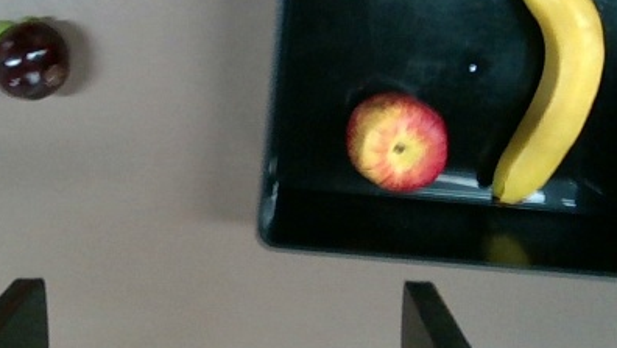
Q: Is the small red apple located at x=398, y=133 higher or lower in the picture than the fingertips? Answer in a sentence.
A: The small red apple located at x=398, y=133 is higher in the picture.
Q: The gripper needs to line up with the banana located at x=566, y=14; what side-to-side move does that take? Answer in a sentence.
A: The arm's lateral step to align the jaws with the banana is 230 mm to the right.
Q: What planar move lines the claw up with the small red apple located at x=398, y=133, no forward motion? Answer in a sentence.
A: To line the gripper up with the small red apple located at x=398, y=133, it should move 107 mm to the right and 4 mm up.
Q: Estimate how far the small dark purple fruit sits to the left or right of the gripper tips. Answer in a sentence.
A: The lateral shift required before the jaws line up with the small dark purple fruit is 160 mm to the left.
